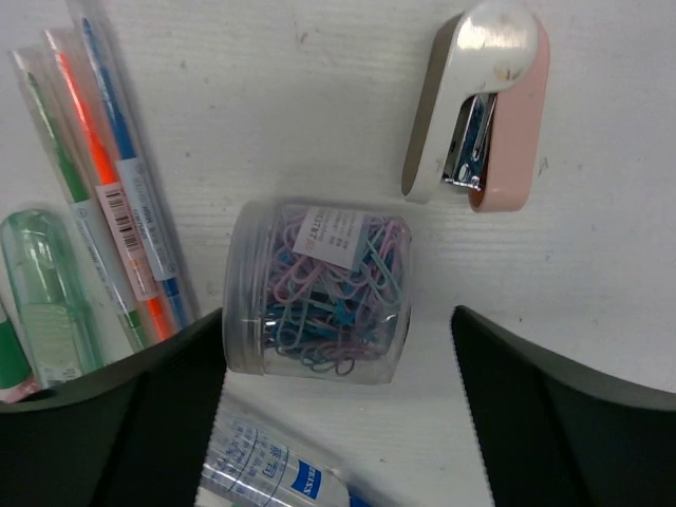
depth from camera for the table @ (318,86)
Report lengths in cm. It's roughly 15 cm from the lens.
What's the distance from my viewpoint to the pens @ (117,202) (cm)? 16 cm or so.
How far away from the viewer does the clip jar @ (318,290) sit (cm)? 12 cm or so.
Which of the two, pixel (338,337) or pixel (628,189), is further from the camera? Pixel (628,189) lies farther out.
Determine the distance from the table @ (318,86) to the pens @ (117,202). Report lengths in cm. About 9 cm apart.
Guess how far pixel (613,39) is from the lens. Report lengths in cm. Roughly 14 cm.
